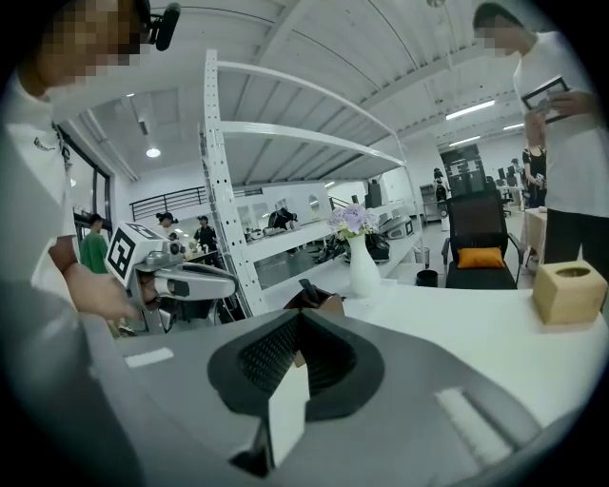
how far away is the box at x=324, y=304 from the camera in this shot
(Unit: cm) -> 29.2 cm.
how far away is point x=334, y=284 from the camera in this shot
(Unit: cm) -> 82.5 cm.
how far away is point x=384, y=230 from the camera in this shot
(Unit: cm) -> 154.1 cm.
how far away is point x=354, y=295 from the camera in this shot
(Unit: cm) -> 46.3 cm.
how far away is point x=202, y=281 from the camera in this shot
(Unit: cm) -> 15.3 cm.
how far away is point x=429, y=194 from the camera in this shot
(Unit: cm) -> 343.8 cm.
